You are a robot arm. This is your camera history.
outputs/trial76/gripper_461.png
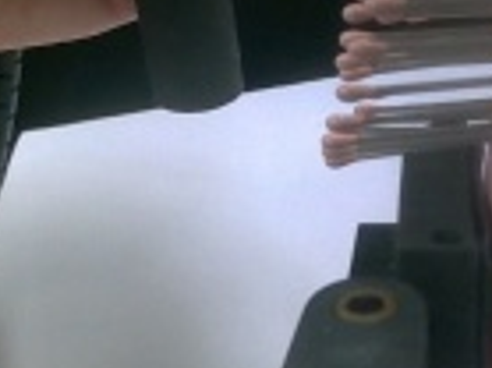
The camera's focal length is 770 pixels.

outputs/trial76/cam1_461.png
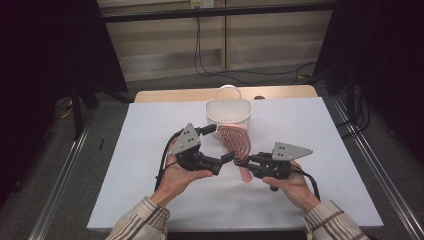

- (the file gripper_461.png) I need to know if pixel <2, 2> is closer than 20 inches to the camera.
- Yes
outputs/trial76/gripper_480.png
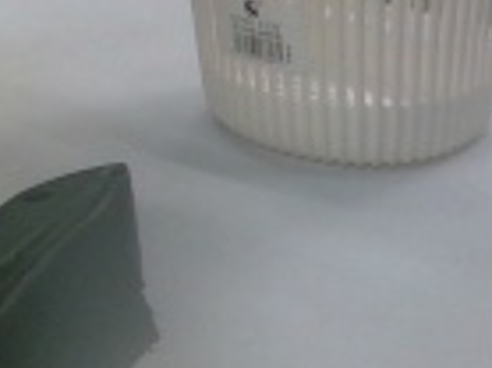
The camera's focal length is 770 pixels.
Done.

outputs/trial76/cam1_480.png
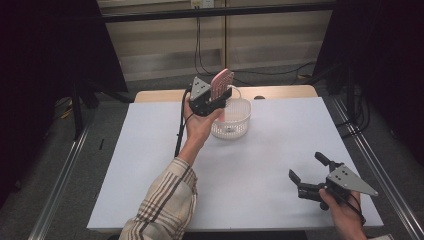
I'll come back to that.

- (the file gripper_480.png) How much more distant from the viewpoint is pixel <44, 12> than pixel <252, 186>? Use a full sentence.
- Along the optical axis, pixel <44, 12> is offset behind pixel <252, 186> by 9.4 inches.
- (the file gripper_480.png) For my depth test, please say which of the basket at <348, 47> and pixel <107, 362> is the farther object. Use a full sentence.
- Comparing how far the basket at <348, 47> and pixel <107, 362> are from the camera, the farther is the basket at <348, 47>.
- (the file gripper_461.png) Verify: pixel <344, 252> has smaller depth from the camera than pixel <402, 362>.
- No
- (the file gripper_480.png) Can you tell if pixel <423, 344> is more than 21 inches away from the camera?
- No
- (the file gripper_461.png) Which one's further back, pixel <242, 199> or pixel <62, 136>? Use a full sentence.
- Of the pair pixel <242, 199> and pixel <62, 136>, the one farther out is pixel <62, 136>.
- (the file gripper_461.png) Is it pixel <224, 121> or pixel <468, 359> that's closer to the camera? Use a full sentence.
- The nearer to the camera, of pixel <224, 121> and pixel <468, 359>, is pixel <468, 359>.
